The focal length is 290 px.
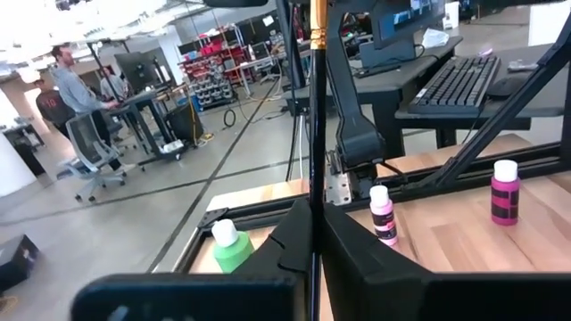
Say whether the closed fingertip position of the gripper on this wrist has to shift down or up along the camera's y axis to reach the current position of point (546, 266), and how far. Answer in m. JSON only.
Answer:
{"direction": "down", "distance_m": 0.112}

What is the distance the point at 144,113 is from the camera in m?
4.05

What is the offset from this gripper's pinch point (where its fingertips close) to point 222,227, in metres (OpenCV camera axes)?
(-0.091, 0.061, 0.247)

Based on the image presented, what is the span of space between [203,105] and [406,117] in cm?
513.2

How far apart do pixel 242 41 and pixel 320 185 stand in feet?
18.05

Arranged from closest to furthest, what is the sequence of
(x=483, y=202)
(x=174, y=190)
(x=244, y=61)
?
(x=483, y=202)
(x=174, y=190)
(x=244, y=61)

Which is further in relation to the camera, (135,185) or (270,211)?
(135,185)

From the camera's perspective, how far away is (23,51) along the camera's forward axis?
409.1 cm

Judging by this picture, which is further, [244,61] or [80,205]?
[244,61]

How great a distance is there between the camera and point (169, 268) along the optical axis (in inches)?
75.13

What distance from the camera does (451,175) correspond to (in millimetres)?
524

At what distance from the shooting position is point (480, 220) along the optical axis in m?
0.46

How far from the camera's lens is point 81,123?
332.3cm

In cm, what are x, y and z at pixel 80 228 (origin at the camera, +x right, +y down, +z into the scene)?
(-204.8, 64.9, 282.5)

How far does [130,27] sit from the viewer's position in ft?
14.94

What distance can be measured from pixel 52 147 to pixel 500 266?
19.921 ft

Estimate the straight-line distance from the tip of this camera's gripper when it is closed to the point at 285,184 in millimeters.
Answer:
627

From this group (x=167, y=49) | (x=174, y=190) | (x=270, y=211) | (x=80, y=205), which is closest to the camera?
(x=270, y=211)

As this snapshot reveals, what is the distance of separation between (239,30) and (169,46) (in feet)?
3.98

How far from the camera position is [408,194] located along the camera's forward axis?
55.1 centimetres

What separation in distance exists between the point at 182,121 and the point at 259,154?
5.091ft

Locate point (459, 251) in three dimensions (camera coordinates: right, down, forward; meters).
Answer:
(0.251, 0.130, 0.418)

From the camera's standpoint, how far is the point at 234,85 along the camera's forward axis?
18.062 feet

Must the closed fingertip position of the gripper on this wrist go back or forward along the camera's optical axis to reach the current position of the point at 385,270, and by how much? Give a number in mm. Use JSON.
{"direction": "back", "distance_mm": 51}

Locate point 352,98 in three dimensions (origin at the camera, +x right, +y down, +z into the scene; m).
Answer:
(0.115, -0.115, 0.515)

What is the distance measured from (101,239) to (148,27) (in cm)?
364.9

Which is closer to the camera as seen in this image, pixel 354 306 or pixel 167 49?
pixel 354 306
